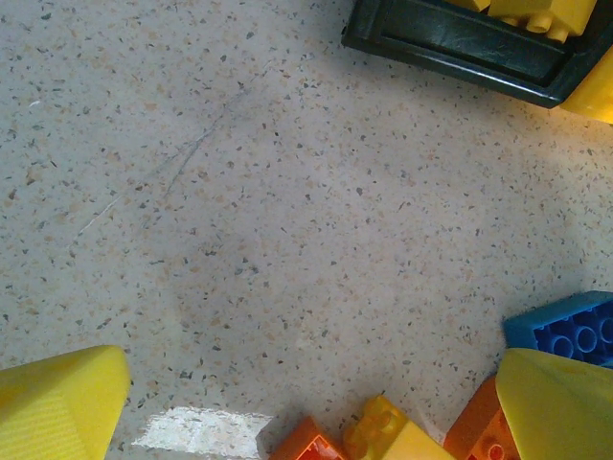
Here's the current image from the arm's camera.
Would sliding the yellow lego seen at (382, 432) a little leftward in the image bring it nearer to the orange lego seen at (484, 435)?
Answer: no
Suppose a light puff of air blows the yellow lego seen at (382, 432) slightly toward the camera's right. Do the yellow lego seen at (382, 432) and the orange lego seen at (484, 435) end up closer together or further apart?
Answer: closer together
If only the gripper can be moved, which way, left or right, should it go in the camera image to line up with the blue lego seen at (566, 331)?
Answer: right
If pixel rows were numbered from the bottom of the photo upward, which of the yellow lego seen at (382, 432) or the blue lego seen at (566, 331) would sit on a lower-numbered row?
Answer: the yellow lego
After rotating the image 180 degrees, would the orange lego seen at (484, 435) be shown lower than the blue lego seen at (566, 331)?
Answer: no
